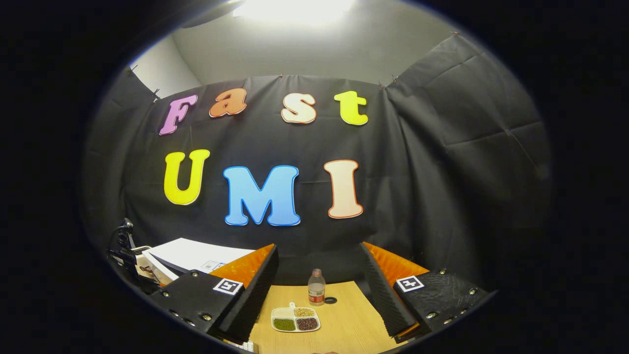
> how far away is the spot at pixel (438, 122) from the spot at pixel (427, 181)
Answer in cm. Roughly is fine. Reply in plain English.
distance from the spot at pixel (427, 181) to the spot at pixel (438, 122) is roughly 31 cm
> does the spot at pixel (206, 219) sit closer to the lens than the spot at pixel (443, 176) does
no
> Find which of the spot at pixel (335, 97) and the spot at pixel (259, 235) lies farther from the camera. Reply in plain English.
Of the pair the spot at pixel (335, 97) and the spot at pixel (259, 235), the one farther out is the spot at pixel (335, 97).
